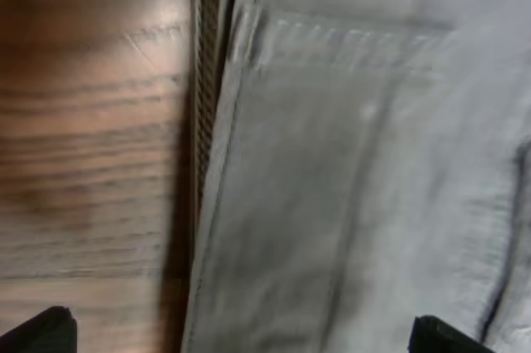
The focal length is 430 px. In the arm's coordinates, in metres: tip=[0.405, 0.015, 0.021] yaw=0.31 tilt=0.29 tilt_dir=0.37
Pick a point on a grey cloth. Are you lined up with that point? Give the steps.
Grey cloth: at (433, 180)
Where the gripper would land: (210, 251)
Offset right in the picture ~ 0.074 m
Offset up in the picture ~ 0.013 m
Picture right, in the arm's axes = (cos(yaw), sin(yaw)) = (cos(0.31), sin(0.31)) = (0.952, 0.305)
Picture up, in the arm's axes = (-sin(yaw), cos(yaw)) = (-0.305, 0.952)
Move = offset right * picture right + offset up * picture up = 0.074 * (0.952, 0.305) + 0.013 * (-0.305, 0.952) = (0.066, 0.035) m
Target = tip + move = (0.405, 0.015) + (0.066, 0.035) = (0.471, 0.050) m
Length of the move = sqrt(0.066**2 + 0.035**2) = 0.075 m
Lined up (within 0.02 m)? 0.075 >= 0.02, so no
